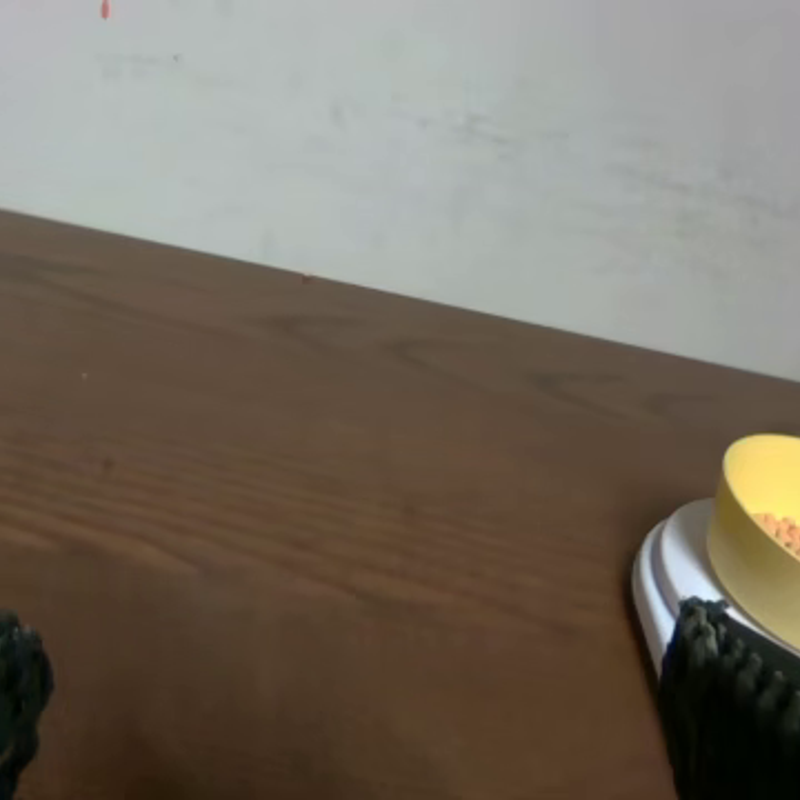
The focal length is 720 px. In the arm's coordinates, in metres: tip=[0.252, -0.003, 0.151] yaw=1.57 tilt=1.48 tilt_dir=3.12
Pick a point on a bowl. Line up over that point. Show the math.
Bowl: pixel (796, 478)
Going straight down, the gripper lands: below the image
Error right in the image ≈ 0.242 m
Error up in the image ≈ 0.220 m
Image right, in the arm's axes = (cos(yaw), sin(yaw)) = (cos(1.57), sin(1.57)) = (0.001, 1.000)
Image up, in the arm's axes = (-sin(yaw), cos(yaw)) = (-1.000, 0.001)
Move = error right * image right + error up * image up = 0.242 * (0.001, 1.000) + 0.220 * (-1.000, 0.001) = (-0.220, 0.242) m
Target = tip + move = (0.252, -0.003) + (-0.220, 0.242) = (0.032, 0.239) m
Distance to move = sqrt((-0.220)^2 + 0.242^2) = 0.327 m
Lined up before moving (within 0.02 m)? 0.327 >= 0.02, so no
